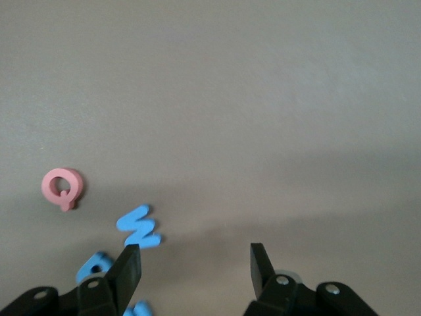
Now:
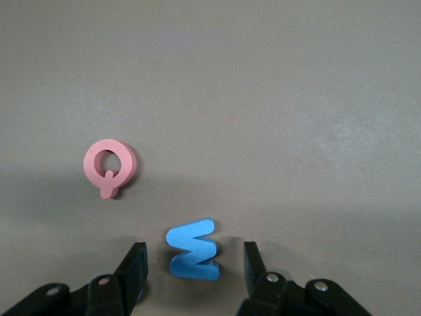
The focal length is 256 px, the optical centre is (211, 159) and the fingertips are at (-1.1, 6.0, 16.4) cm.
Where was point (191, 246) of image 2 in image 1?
[135, 227]
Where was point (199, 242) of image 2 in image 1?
[140, 222]
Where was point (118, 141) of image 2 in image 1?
[64, 169]
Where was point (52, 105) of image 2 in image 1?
[5, 154]
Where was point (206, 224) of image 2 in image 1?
[142, 209]
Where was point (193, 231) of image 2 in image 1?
[134, 216]
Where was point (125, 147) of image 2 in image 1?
[70, 171]
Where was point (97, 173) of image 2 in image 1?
[54, 195]
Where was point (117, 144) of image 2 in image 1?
[63, 171]
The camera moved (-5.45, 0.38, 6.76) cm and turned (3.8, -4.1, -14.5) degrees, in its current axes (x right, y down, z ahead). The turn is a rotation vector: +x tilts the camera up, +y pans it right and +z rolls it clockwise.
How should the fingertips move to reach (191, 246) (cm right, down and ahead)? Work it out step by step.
Same point in image 1: (135, 227)
Lens distortion: small
Corrected for the turn = (135, 227) rotated by (-3.8, 4.1, 14.5) degrees = (137, 225)
Disparity in x = 137 - 191 = -54 px
Pixels from centre = 137 - 211 = -74 px
Depth = (focal length · move right - pixels from centre · move ahead) / disparity = (256 · (-5.45) - (-74) · 6.76) / (-54) = (-1395.2 - (-500.24)) / (-54) = -894.96 / (-54) = 16.6 cm
Right of the camera = (x - centre x) · depth / focal length = (191 - 211) · 16.6 / 256 = -1.3 cm
Down from the camera = (y - centre y) · depth / focal length = (246 - 159) · 16.6 / 256 = 5.6 cm
Offset = (right, down, depth) - fingertips = (-1.3, 5.6, 16.6) - (-1.1, 6.0, 16.4) = (-0.2, -0.4, 0.2) cm
Would closing now pinch that exact spot? yes
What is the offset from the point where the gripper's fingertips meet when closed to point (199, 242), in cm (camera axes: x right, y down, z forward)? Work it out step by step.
Same point in image 1: (140, 222)
Lens distortion: small
Corrected for the turn = (140, 222) rotated by (-3.8, 4.1, 14.5) degrees = (143, 221)
Disparity in x = 143 - 199 = -56 px
Pixels from centre = 143 - 211 = -68 px
Depth = (focal length · move right - pixels from centre · move ahead) / disparity = (256 · (-5.45) - (-68) · 6.76) / (-56) = (-1395.2 - (-459.68)) / (-56) = -935.52 / (-56) = 16.7 cm
Right of the camera = (x - centre x) · depth / focal length = (199 - 211) · 16.7 / 256 = -0.8 cm
Down from the camera = (y - centre y) · depth / focal length = (242 - 159) · 16.7 / 256 = 5.4 cm
Offset = (right, down, depth) - fingertips = (-0.8, 5.4, 16.7) - (-1.1, 6.0, 16.4) = (0.3, -0.6, 0.3) cm
Would closing now pinch that exact spot? yes
